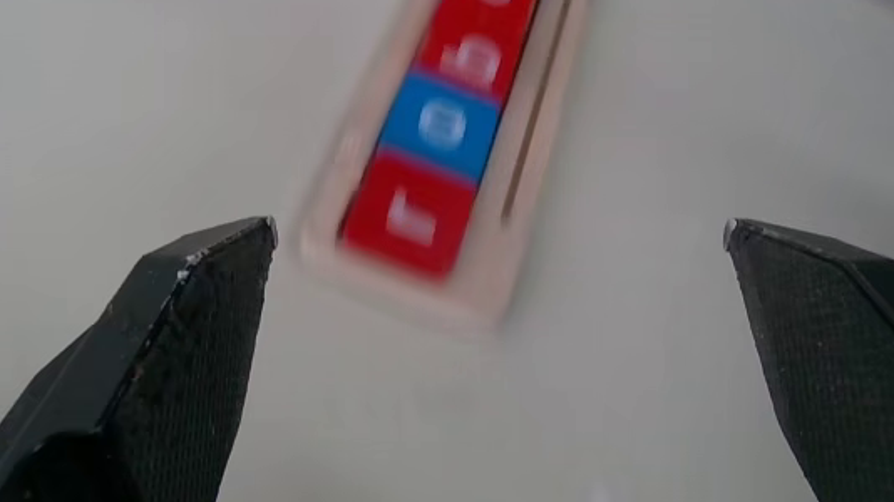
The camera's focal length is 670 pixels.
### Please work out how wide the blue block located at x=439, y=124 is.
30 mm

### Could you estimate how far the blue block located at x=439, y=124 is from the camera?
188 mm

